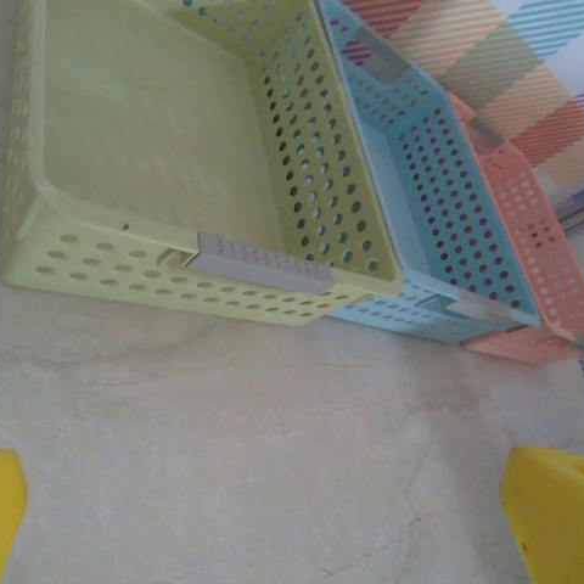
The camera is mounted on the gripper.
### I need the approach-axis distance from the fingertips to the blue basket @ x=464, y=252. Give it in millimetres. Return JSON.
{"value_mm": 373}

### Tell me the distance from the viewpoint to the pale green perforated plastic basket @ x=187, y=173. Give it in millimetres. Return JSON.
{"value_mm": 327}

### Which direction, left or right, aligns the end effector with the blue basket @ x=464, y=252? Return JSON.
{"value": "right"}

